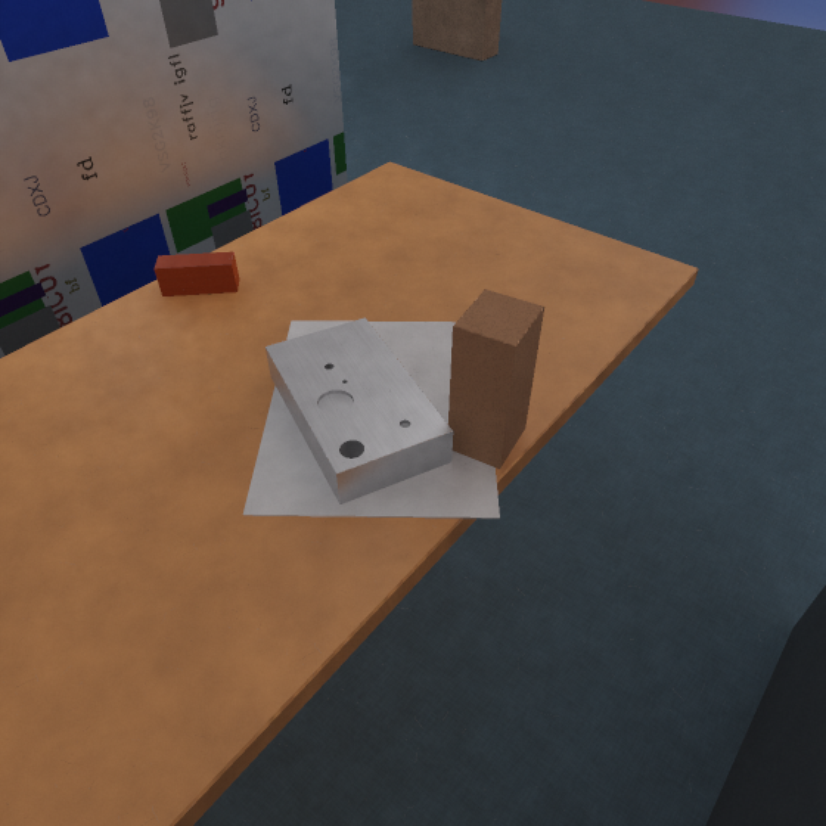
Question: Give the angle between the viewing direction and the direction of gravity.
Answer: Approx. 46°

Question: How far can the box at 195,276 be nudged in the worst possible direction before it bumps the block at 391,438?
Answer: Approx. 19 cm

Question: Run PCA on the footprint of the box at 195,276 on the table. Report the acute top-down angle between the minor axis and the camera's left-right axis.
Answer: Approx. 84°

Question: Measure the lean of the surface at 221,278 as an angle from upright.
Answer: Approx. 0°

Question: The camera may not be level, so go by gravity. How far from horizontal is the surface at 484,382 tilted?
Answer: Approx. 90°

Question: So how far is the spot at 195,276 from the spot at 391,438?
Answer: Approx. 40 cm

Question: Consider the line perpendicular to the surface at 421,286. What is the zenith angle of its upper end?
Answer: Approx. 0°

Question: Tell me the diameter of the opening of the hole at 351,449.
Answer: Approx. 2 cm

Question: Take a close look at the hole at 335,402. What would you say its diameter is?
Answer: Approx. 4 cm

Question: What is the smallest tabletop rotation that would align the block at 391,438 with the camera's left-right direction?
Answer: Approx. 63°

